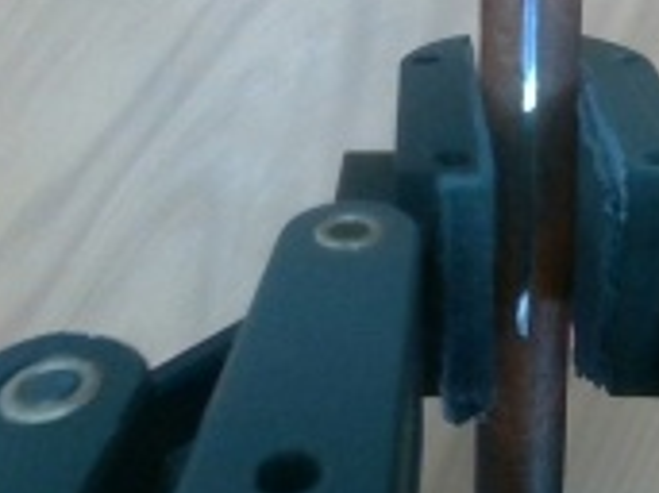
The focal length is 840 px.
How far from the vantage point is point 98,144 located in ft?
0.528

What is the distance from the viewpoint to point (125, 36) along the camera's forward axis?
0.533 ft

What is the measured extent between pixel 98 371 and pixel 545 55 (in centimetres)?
6.0

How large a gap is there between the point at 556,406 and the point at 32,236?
0.103 meters

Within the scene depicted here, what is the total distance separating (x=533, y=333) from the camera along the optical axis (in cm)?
9.6

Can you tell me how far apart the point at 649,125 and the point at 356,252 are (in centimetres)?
3.5

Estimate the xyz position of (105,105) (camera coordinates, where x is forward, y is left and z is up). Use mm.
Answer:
(162, 41, 26)

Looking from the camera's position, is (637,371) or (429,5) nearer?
(637,371)

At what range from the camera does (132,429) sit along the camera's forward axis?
66 mm

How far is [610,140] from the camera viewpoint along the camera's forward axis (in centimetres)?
8.5

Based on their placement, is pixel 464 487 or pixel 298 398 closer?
pixel 298 398

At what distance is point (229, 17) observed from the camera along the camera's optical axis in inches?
6.34

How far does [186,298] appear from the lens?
157 mm

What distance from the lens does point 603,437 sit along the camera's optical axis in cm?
14.7

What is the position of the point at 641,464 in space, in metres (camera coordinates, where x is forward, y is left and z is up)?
(0.146, -0.056, -0.039)

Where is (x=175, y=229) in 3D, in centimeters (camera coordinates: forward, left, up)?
(15.8, 2.7, 0.3)

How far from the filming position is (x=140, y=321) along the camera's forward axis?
0.157 m

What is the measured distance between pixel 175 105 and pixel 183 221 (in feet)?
0.071

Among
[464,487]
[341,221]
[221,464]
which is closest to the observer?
[221,464]

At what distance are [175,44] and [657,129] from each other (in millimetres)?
103

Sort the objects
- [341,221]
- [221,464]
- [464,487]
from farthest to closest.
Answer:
1. [464,487]
2. [341,221]
3. [221,464]

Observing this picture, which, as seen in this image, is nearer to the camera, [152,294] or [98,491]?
[98,491]
